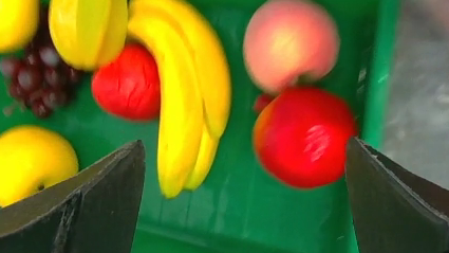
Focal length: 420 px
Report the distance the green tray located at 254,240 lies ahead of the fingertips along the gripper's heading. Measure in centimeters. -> The green tray located at 254,240: 5.3 cm.
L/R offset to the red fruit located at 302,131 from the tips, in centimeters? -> 3.9 cm to the right, roughly.
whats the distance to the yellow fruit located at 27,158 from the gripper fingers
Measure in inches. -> Something like 11.4 in.
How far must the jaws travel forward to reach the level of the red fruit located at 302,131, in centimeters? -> Roughly 8.3 cm ahead of the tips.
